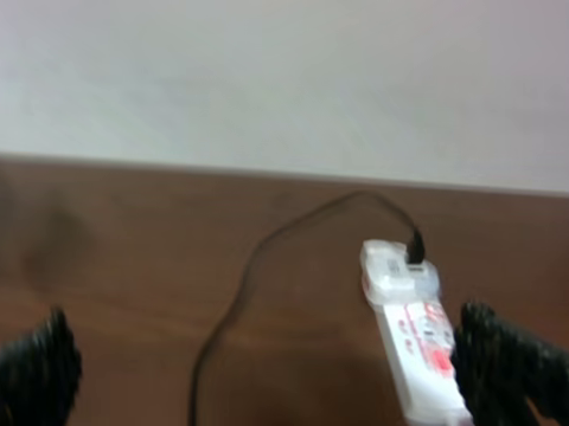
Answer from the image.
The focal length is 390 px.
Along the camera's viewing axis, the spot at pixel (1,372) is 69 millimeters out.
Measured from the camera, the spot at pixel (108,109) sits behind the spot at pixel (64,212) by 79 millimeters.
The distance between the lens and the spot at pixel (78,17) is 517 millimeters.
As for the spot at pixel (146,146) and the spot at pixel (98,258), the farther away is the spot at pixel (146,146).
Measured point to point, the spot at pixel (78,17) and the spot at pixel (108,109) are 133 millimeters apart.
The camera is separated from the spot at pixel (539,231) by 569 millimeters.
